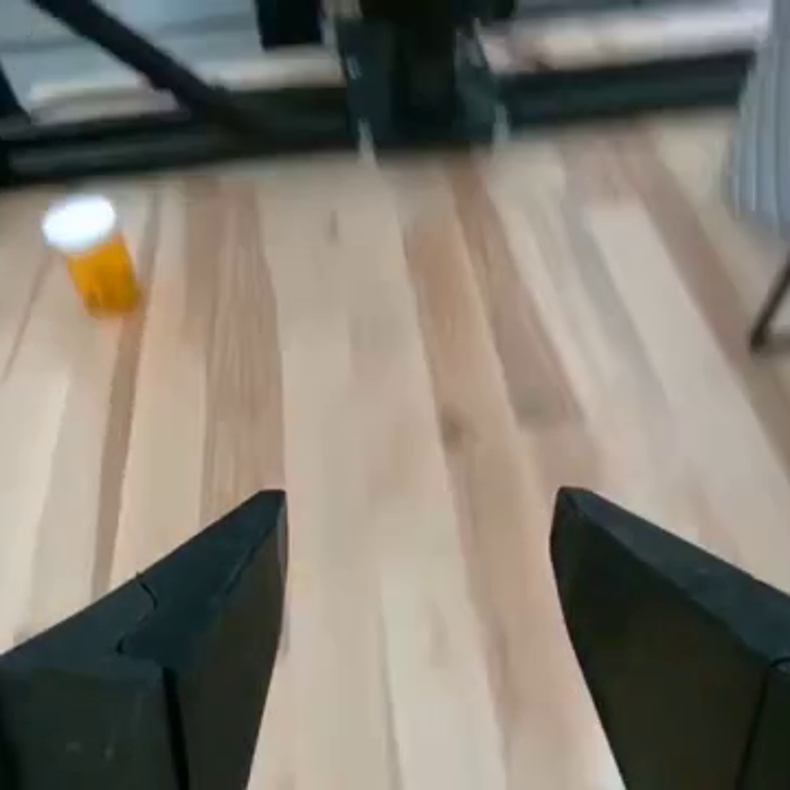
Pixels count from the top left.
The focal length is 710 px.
required lateral move for the round white cap: left
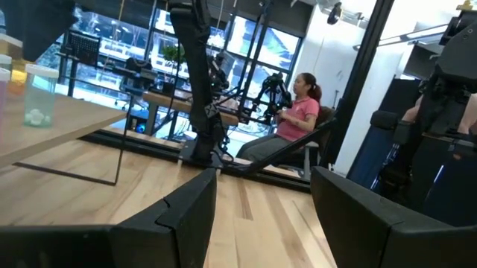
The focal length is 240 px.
required lateral move for the round white cap at column 33, row 69: left
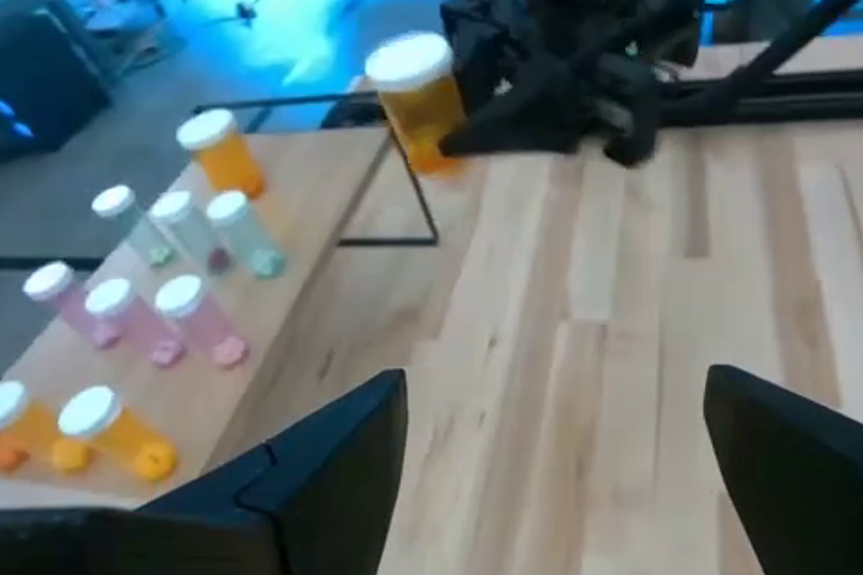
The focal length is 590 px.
required lateral move for the pink bottle at column 115, row 303: left
